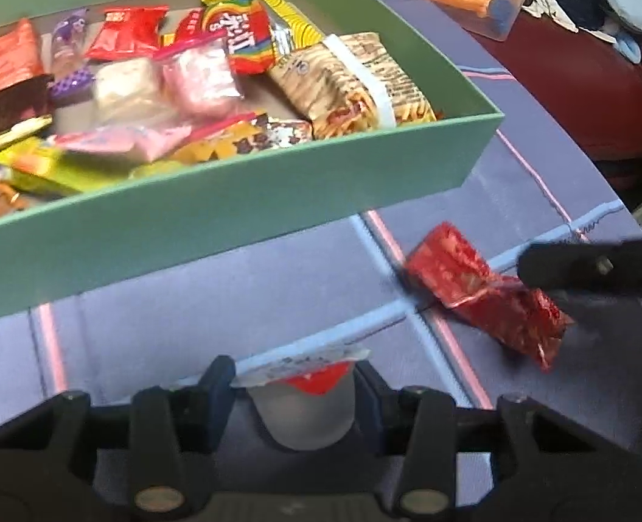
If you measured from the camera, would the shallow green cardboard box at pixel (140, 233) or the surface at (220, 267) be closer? the shallow green cardboard box at pixel (140, 233)
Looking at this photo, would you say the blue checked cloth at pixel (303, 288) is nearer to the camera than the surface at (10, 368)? no
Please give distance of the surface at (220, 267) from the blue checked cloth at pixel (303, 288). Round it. 4 centimeters
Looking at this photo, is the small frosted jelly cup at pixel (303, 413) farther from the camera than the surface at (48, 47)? no
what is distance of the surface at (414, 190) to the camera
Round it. 24 centimeters
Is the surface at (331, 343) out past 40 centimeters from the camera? no
